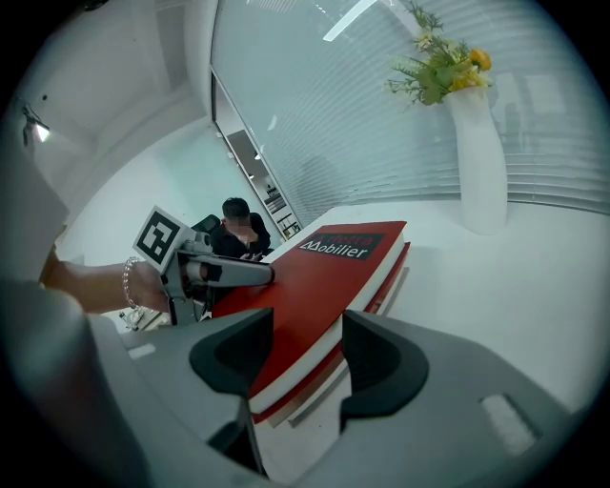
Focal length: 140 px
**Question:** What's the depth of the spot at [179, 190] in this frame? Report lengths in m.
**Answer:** 1.45m.

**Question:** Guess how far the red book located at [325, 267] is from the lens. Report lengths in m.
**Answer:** 0.16m.

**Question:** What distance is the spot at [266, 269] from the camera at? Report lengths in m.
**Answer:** 0.17m.

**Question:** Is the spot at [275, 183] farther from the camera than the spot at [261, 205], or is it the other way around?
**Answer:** The spot at [261, 205].

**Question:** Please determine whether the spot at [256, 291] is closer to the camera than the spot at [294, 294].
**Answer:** No.

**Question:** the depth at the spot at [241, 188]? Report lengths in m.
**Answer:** 1.84m.

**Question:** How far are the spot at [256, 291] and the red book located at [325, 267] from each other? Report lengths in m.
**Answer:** 0.09m.

